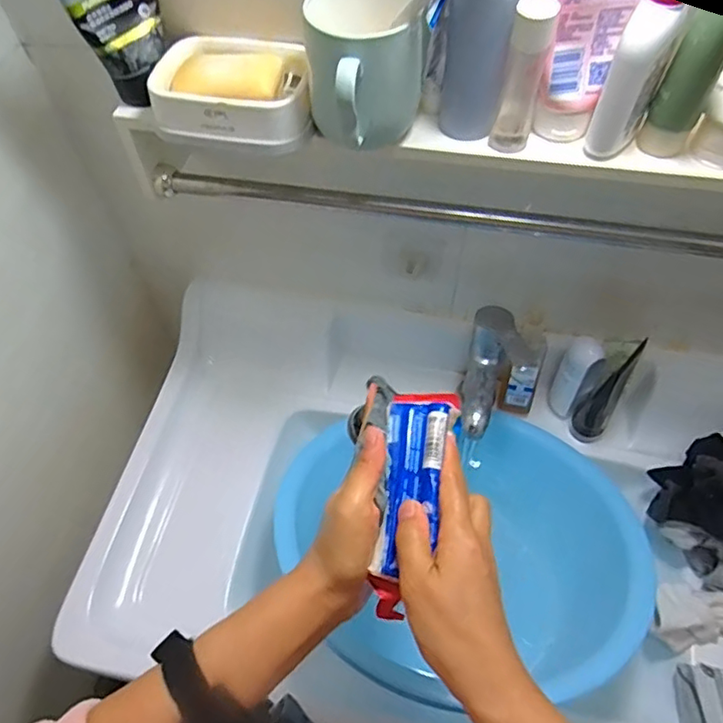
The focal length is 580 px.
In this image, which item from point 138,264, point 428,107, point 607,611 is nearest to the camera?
point 428,107

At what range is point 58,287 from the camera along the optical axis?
0.636 metres

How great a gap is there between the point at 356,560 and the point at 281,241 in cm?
51.4

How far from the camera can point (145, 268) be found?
75.2cm

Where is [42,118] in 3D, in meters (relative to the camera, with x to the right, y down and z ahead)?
(-0.331, -0.251, 0.594)

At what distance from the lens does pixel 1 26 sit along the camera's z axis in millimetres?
509

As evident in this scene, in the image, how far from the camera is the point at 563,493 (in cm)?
64.9

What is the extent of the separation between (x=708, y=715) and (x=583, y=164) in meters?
0.517

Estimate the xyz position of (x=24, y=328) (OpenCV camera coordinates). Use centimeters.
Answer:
(-35.9, -3.5, 60.2)

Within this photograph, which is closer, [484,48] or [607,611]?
[484,48]

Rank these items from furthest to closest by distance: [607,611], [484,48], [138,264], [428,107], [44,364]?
[138,264] → [44,364] → [607,611] → [428,107] → [484,48]

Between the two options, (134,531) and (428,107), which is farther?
(134,531)

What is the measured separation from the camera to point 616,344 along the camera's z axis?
0.672 m

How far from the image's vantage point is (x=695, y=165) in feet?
1.399

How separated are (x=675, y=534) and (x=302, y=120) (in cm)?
55.9

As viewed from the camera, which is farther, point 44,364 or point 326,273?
point 326,273

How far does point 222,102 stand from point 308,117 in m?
0.064

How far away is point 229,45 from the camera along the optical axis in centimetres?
46.4

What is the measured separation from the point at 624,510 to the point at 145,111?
0.588 meters

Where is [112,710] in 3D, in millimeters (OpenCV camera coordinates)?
(-143, 200, 317)

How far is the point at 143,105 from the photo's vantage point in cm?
47.3

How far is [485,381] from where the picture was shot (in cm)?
64.3

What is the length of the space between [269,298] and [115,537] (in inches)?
13.77
